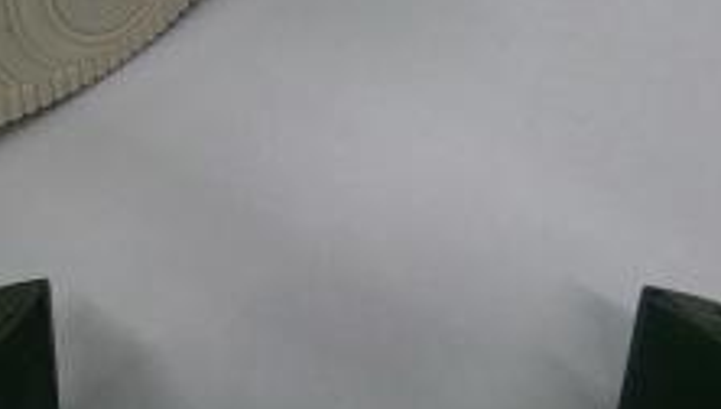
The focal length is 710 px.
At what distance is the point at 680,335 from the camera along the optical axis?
0.271ft

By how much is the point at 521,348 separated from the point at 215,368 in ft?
0.159

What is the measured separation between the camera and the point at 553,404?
110 millimetres

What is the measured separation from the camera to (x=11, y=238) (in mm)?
116

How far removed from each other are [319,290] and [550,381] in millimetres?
39

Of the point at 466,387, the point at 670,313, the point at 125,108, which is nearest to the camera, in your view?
the point at 670,313

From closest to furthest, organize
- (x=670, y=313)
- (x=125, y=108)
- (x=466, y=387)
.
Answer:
(x=670, y=313), (x=466, y=387), (x=125, y=108)

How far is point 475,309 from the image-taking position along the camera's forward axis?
117mm

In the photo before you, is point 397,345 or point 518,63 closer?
point 397,345

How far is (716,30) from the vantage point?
15.6 centimetres

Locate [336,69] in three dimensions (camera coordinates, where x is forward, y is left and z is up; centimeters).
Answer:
(14.2, 0.5, 2.6)

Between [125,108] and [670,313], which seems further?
[125,108]

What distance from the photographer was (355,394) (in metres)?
0.108

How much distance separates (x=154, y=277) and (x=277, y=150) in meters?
0.033

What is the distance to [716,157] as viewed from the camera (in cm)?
13.9

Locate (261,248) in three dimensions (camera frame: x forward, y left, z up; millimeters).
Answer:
(119, 17, -8)

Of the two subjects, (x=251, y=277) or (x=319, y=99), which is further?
(x=319, y=99)

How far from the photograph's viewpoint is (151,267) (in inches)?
4.52

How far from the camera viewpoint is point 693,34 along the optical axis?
0.155 meters

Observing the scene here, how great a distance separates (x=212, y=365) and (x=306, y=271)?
22mm

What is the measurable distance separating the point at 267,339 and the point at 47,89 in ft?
0.209

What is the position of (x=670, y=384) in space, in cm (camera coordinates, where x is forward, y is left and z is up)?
(8.3, -3.5, -2.1)

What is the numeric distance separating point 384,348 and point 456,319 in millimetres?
13
